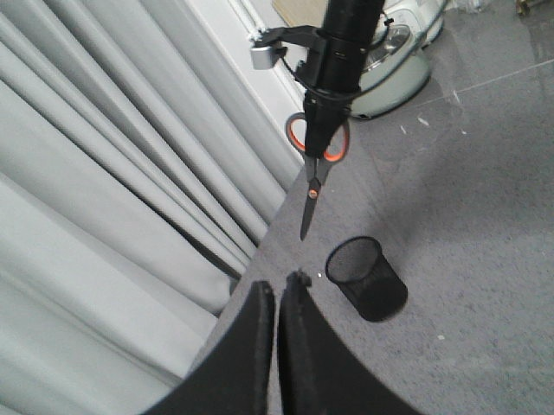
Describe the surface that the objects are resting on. A flat grey surface
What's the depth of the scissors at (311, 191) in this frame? about 55.2 cm
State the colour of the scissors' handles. Orange and black
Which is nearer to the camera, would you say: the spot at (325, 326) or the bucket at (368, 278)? the spot at (325, 326)
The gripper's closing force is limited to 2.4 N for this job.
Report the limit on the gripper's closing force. The closing force is limited to 2.4 N.
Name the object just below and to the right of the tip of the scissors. A black cup-like holder
